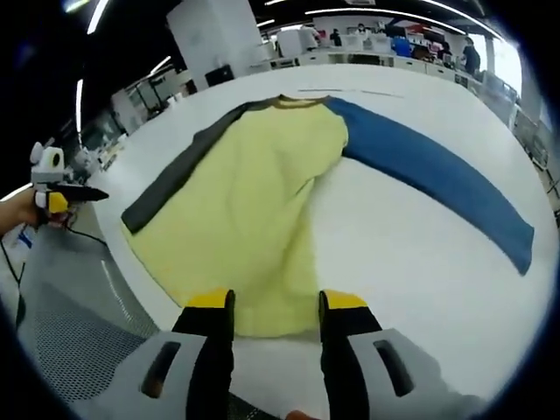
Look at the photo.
How far is the table at pixel column 411, row 254 away from the point at column 183, row 283? -> About 20.2 cm
How far away from the viewer does the table at pixel column 411, row 254 sit? -> About 11.6 cm
Quick one: depth of the point at column 292, row 361? -> About 9.2 cm
Measure the straight-line distance from the point at column 227, row 299 to the point at column 340, row 61. -> About 293.8 cm
Estimate depth: the point at column 160, row 229. -> About 21.0 cm
